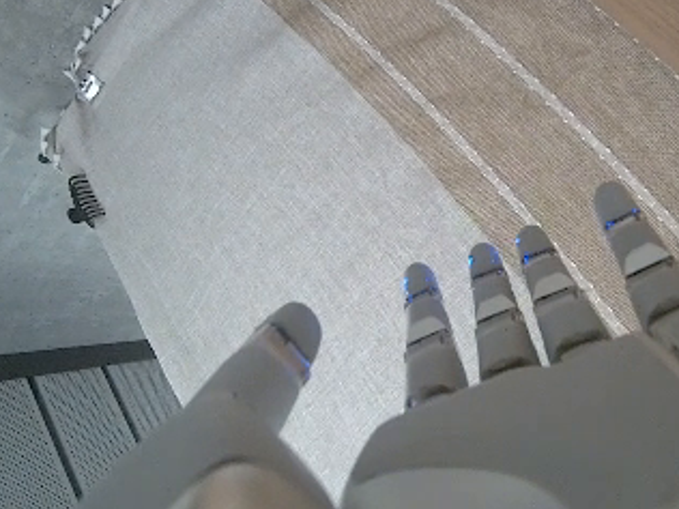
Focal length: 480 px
Q: Need the closer of the point at (142, 409) and the point at (228, 187) to the camera.
A: the point at (228, 187)
Q: Find the depth of the point at (160, 54). Measure in centimetres.
A: approximately 97.7 cm
Q: what depth is the point at (480, 99) at
Measure in centimetres.
A: approximately 58.3 cm
Q: How far away does the point at (596, 97) sit from the point where this was shot in centimetres?
A: approximately 49.1 cm
Q: Along the viewing direction, how far away is the point at (561, 125) in centimetres?
A: approximately 51.5 cm
Q: Could you work out the distance between the point at (561, 125) and the point at (228, 187) in centimetres?
A: approximately 54.3 cm
Q: What distance separates the point at (314, 413) from the camera in centimetres?
A: approximately 70.8 cm
Q: Please estimate how far the point at (142, 409) lies from the point at (160, 54). Measure in centimetres.
A: approximately 112.7 cm
